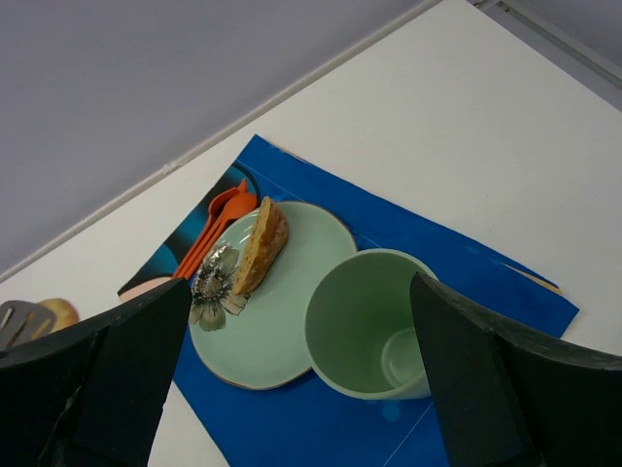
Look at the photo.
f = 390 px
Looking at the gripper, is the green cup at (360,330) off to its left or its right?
Right.
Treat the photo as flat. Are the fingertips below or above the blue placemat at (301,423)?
Above.
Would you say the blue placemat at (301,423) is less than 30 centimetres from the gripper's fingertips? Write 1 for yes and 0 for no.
1
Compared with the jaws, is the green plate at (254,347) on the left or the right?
Left.
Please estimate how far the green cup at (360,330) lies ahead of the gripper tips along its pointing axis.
5.0 centimetres.
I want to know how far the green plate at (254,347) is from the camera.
37.8 centimetres.
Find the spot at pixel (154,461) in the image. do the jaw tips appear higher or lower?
Higher.
